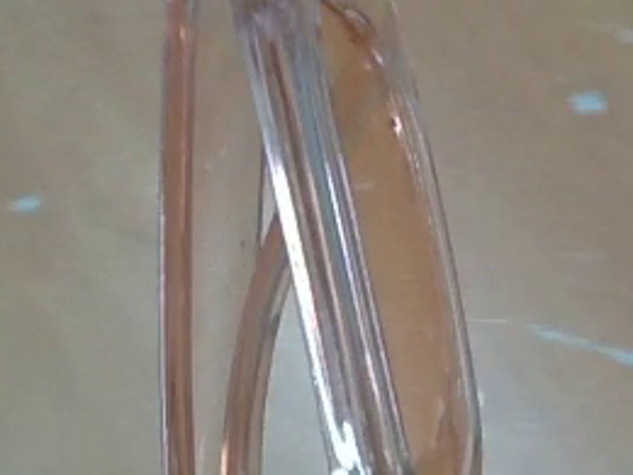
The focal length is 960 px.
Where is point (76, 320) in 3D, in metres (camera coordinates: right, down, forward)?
(-0.074, 0.027, 0.308)

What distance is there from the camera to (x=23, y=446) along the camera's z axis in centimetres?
32.1

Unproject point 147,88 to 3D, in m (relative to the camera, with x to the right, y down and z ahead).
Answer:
(-0.049, -0.043, 0.294)

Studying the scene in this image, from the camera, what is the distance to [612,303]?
0.225 meters

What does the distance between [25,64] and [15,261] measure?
62 mm

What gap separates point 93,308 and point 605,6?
176 millimetres

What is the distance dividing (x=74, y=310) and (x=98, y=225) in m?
0.029

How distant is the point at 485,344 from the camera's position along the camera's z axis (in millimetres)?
241

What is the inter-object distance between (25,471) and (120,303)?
71 millimetres

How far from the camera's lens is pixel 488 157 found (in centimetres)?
24.2

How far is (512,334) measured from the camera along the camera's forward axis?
0.238 metres

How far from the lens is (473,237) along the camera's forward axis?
0.243 m

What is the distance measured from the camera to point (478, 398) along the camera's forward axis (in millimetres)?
242

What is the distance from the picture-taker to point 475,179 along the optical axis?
0.243 meters

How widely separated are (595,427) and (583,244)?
45mm

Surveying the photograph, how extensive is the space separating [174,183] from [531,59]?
4.44 inches

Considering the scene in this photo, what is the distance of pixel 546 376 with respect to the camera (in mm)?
233

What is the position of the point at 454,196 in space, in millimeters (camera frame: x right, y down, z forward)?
(36, -10, 246)
